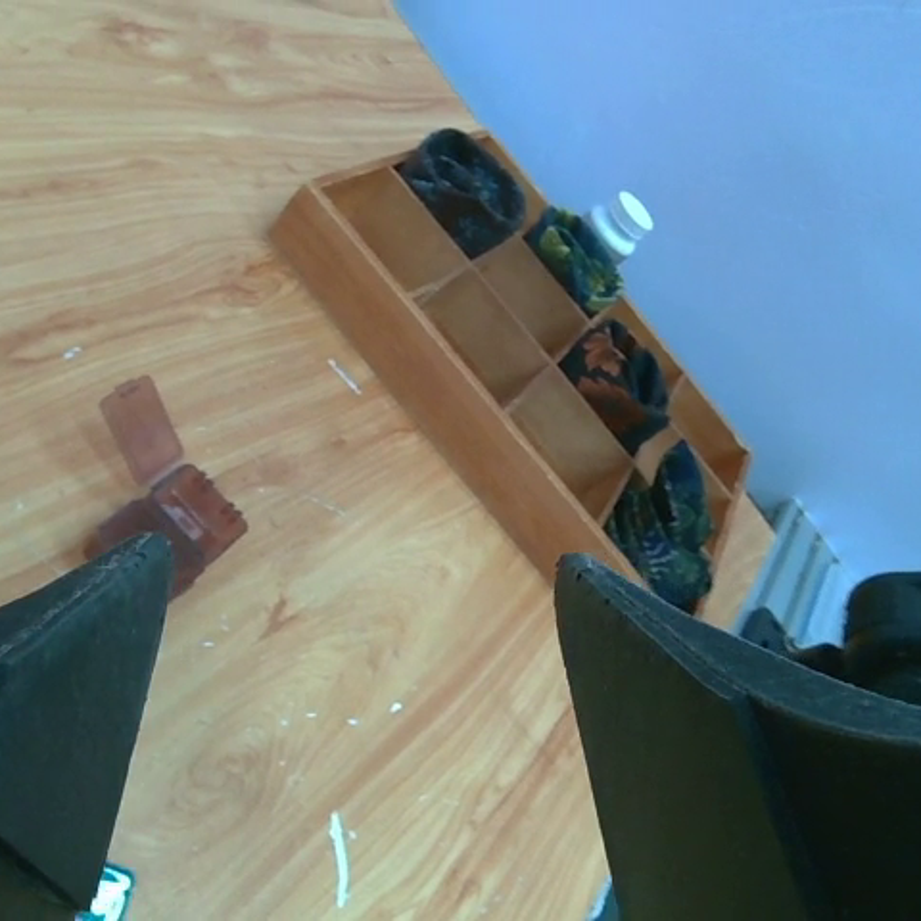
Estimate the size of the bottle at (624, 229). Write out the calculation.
Actual size ≈ 3.9 cm
Opposite edges: (607, 204), (635, 243)
Size in the image = sqrt((635 - 607)^2 + (243 - 204)^2) = 48 px
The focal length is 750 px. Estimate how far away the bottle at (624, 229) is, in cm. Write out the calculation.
Depth = focal length * actual size / size in the image = 750 * 3.9 / 48 = 60.9 cm
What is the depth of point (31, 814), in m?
0.090
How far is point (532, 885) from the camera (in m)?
0.346
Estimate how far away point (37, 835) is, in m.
0.092
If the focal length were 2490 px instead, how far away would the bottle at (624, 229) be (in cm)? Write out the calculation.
Depth = focal length * actual size / size in the image = 2490 * 3.9 / 48 = 202.3 cm
